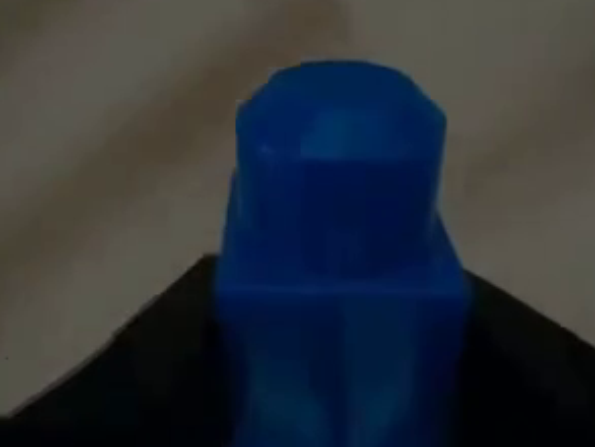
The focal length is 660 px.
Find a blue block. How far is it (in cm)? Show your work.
Pixel: (342, 275)
Opposite edges: (216, 283), (464, 283)
Size in the image = 464 - 216 = 248 px
Actual size ≈ 3.0 cm
Depth = focal length × actual size / size in the image = 660 × 3.0 / 248 = 8.0 cm
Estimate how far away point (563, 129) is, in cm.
25.3
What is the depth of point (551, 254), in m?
0.261
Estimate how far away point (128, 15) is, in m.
0.239
